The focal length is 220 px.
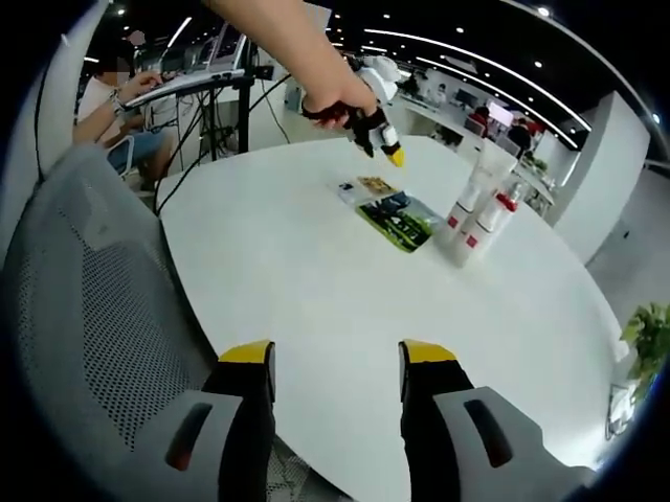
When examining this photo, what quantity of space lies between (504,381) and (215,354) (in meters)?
0.343

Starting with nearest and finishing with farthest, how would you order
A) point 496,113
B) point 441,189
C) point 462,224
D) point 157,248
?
point 157,248, point 462,224, point 441,189, point 496,113

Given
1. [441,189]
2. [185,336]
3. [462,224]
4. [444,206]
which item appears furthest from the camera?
[441,189]

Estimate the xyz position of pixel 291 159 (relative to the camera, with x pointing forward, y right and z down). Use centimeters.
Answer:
(44.8, -9.9, -19.0)

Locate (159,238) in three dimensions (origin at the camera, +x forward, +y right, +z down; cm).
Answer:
(23.6, -24.7, -1.1)

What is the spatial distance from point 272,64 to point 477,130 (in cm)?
394.0

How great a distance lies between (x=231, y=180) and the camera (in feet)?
1.158

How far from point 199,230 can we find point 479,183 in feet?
1.320

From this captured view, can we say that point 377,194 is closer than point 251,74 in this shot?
Yes

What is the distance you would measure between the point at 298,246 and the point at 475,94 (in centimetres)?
580.2

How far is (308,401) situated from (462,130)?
307.7 cm

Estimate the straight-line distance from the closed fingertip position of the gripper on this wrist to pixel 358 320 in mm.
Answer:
101

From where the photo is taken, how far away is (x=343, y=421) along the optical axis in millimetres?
149

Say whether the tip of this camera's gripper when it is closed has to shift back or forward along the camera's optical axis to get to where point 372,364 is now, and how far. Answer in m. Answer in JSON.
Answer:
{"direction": "forward", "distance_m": 0.066}

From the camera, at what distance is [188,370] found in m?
0.146

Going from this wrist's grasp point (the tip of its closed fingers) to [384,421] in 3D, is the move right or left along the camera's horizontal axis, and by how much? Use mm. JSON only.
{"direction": "right", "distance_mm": 32}

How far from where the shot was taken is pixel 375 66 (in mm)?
235

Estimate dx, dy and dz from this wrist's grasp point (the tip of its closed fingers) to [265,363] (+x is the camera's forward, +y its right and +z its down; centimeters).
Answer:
(-4.5, -4.2, -0.5)

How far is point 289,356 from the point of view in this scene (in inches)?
7.25

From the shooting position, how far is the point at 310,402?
15.7 centimetres

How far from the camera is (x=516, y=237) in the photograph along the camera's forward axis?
45.8 centimetres

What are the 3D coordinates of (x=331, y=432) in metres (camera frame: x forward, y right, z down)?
(0.140, -0.005, 0.159)

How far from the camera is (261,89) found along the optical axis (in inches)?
58.29

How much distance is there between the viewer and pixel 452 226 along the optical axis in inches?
11.98

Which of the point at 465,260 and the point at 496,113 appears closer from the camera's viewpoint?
the point at 465,260

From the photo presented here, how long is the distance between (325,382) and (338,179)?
35.9 centimetres

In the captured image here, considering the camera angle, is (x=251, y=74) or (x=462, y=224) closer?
(x=462, y=224)
